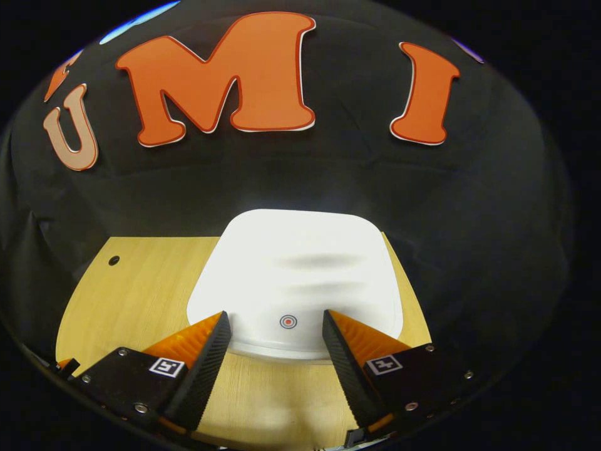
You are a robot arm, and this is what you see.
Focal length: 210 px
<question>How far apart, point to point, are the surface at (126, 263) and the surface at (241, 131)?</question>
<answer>Roughly 595 mm.</answer>
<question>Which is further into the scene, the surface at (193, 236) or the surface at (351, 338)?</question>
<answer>The surface at (193, 236).</answer>
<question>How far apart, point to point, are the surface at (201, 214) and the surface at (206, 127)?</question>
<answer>Roughly 287 mm.</answer>
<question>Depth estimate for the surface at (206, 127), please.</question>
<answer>Roughly 289 mm.</answer>
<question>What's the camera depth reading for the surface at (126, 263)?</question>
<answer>Roughly 471 mm.</answer>
